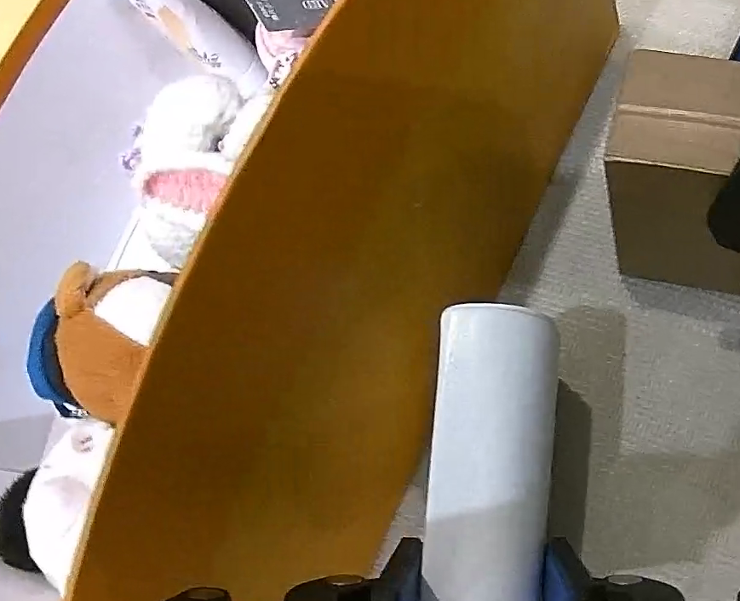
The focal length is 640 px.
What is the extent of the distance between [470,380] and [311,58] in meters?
0.078

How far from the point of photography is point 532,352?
0.143 metres

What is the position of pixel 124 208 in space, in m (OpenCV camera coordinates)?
(-0.130, -0.052, 0.319)

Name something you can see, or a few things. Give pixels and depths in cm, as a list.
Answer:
- white tube (489,480): 13.4 cm

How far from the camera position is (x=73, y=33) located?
0.262 meters

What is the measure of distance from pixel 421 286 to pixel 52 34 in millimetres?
221

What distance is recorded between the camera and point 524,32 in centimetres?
17.7

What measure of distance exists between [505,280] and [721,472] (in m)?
0.097

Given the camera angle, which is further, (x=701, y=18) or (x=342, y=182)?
(x=701, y=18)

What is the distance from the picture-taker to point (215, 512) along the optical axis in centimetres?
13.5

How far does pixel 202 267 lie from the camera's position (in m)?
0.118

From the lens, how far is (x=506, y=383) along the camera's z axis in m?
0.140

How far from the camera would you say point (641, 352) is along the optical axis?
0.192 metres

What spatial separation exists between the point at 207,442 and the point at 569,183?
6.32 inches

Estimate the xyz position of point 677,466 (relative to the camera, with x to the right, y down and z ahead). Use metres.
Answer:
(0.093, 0.050, 0.174)

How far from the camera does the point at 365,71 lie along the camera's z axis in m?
0.134

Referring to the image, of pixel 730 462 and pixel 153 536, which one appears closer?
pixel 153 536

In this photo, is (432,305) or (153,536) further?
(432,305)
